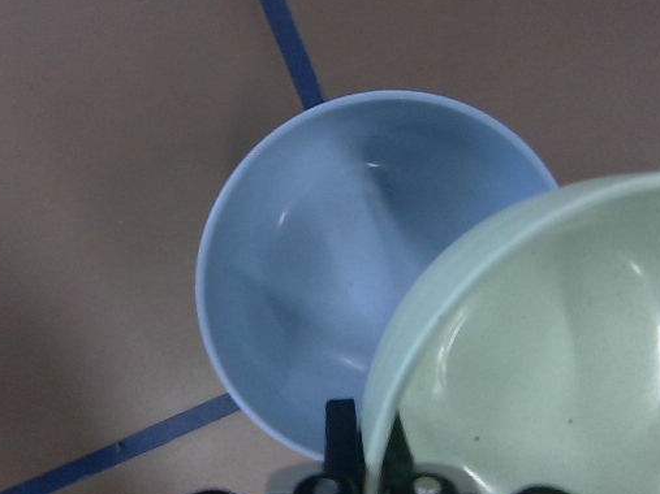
| excess range of the point at [439, 219] relative to the point at [617, 372] | 8 centimeters |
| depth reading for the point at [475, 29] | 25 centimeters |
| the point at [322, 211] depth | 25 centimeters |
| depth at the point at [188, 380] | 27 centimeters |
| the point at [617, 372] ↔ the point at [439, 219] distance | 10 centimeters |
| true distance the point at [188, 380] to the point at [340, 237] | 9 centimeters |
